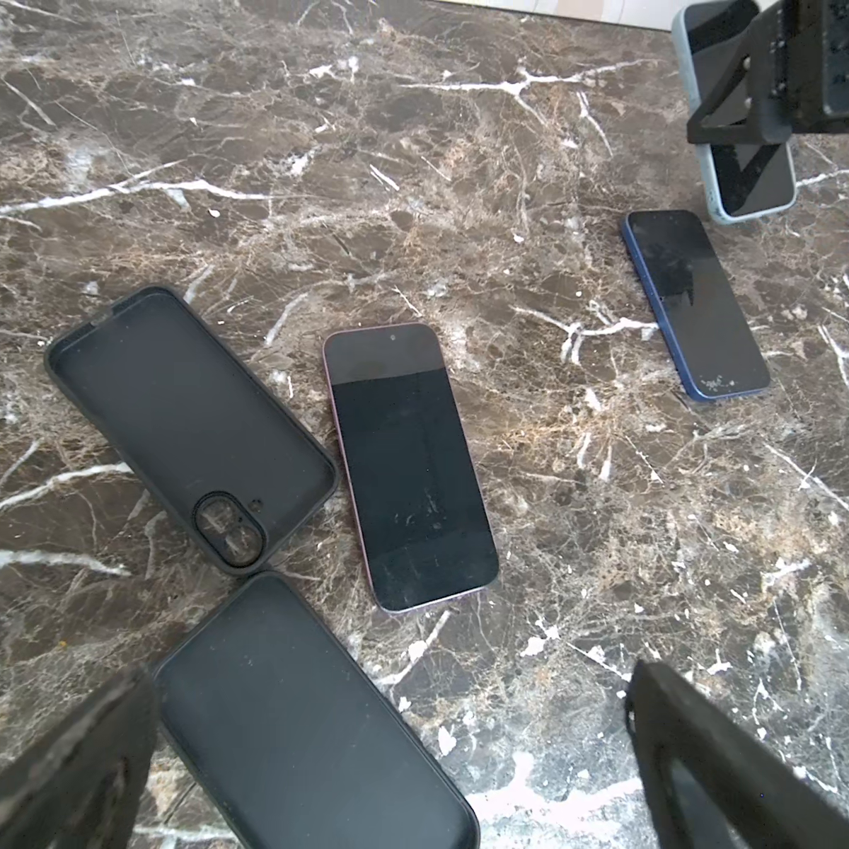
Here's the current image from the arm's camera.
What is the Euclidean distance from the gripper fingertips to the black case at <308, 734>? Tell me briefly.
approx 15 centimetres
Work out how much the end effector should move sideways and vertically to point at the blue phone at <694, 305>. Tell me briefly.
That's 22 centimetres to the right and 0 centimetres up.
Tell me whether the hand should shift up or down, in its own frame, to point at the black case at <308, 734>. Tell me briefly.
It's down in the gripper's frame.
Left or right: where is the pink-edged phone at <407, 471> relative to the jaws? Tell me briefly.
Pretty sure it's right.
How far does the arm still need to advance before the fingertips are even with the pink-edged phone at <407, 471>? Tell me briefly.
About 16 centimetres along the axis.
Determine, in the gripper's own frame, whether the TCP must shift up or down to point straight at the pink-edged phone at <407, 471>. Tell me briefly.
Move down.
